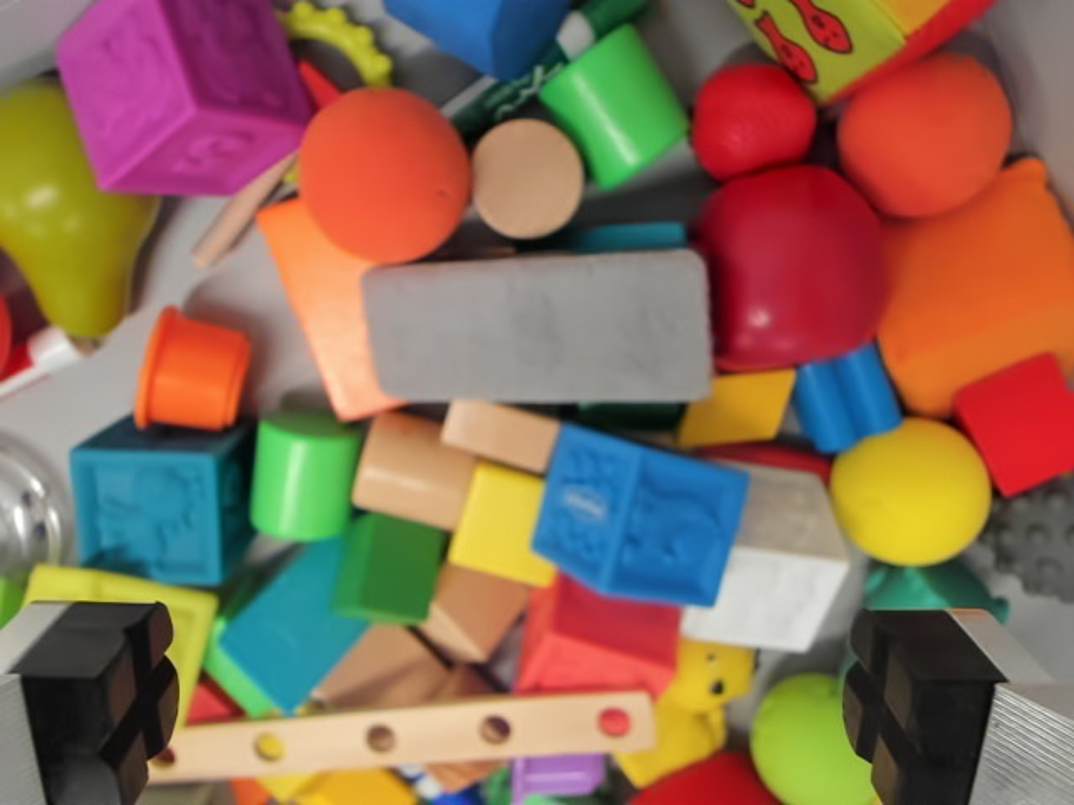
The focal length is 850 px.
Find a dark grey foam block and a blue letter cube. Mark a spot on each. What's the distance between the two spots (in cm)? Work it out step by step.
Dark grey foam block: at (561, 327), depth ≈ 29.8 cm
Blue letter cube: at (640, 520), depth ≈ 30.1 cm
Gap in the image plane ≈ 7.4 cm
Depth gap = 30.1 − 29.8 = 0.3 cm
Distance = √(gap in the image plane² + depth gap²) = √(7.4² + 0.3²) = 7.4 cm
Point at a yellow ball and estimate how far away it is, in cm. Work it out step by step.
Position in the image: (912, 490)
Opposite edges: (844, 529), (982, 463)
Span in the image = √((982 − 844)² + (529 − 463)²) = 153 px
True span ≈ 6.0 cm
Depth = focal length × true span / span in the image = 850 × 6.0 / 153 = 33.3 cm
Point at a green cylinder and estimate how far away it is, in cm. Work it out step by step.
Position in the image: (613, 99)
Opposite edges: (582, 56), (653, 162)
Span in the image = √((653 − 582)² + (162 − 56)²) = 128 px
True span ≈ 4.5 cm
Depth = focal length × true span / span in the image = 850 × 4.5 / 128 = 29.9 cm
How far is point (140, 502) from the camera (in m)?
0.335
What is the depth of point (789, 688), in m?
0.392
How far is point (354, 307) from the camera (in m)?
0.346
